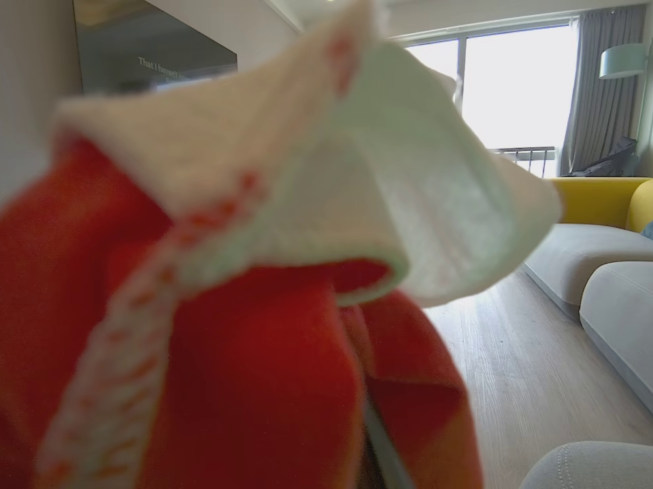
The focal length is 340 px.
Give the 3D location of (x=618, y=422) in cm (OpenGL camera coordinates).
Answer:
(79.5, -48.7, -95.7)

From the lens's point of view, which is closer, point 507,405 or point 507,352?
point 507,405

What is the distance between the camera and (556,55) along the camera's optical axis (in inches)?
117.28

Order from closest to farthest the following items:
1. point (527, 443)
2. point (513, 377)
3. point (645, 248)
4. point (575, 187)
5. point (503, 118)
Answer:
point (527, 443) < point (513, 377) < point (645, 248) < point (575, 187) < point (503, 118)

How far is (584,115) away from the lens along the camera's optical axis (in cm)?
292.0

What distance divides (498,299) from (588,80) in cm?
229.6

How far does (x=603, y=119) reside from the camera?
2873 millimetres

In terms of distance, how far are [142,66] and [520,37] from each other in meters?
3.106

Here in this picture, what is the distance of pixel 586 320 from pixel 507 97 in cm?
250.0

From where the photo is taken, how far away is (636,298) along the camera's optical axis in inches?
41.08

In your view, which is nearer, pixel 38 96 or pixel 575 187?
pixel 38 96

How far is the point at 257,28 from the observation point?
2.596 m

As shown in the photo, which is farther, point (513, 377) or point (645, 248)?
point (645, 248)

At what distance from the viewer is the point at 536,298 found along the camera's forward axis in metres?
1.871

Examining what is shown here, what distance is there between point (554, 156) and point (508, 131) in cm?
44.2

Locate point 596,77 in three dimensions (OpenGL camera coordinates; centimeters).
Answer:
(219.8, 136.2, -285.8)

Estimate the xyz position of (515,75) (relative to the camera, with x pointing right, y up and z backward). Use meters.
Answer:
(1.669, 1.495, -3.089)

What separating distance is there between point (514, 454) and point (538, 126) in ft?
10.161

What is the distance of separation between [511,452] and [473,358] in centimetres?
44.1

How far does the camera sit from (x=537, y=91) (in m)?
3.067

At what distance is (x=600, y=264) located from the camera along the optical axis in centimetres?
143.0

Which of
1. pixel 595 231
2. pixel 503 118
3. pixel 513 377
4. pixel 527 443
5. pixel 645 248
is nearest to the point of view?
pixel 527 443

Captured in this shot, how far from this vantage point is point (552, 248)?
69.63 inches
